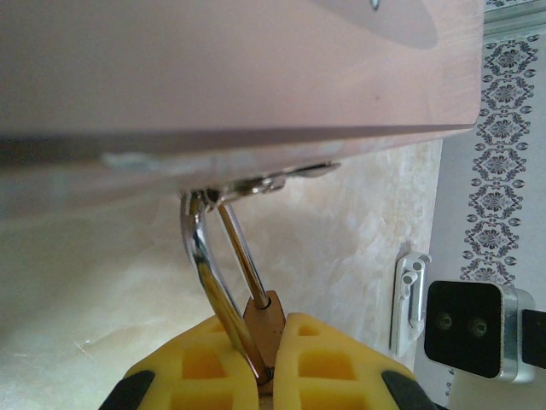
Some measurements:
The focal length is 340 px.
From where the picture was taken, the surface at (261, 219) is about 6.6 in away.
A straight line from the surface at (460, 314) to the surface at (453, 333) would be 0.4 in long.
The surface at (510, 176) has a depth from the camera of 20.4 in.
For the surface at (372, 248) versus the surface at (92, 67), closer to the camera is the surface at (92, 67).
